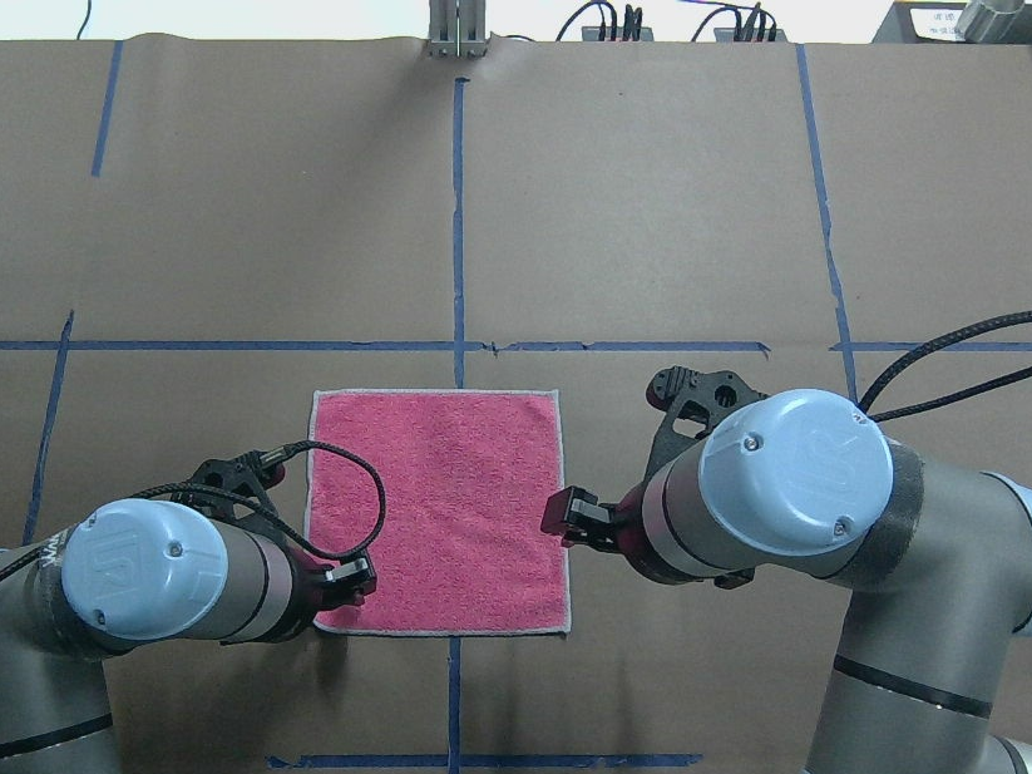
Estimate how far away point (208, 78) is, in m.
1.022
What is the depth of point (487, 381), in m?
0.885
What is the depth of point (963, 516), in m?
0.419
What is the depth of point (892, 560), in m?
0.421
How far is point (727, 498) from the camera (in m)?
0.414
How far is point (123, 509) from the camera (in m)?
0.479
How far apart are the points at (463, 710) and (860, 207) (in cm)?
68.9
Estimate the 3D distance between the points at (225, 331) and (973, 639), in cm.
72.5
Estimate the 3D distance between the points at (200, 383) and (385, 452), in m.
0.205
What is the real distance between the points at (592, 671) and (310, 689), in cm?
25.2
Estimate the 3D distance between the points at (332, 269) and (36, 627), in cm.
53.0
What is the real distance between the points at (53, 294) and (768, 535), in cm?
79.4
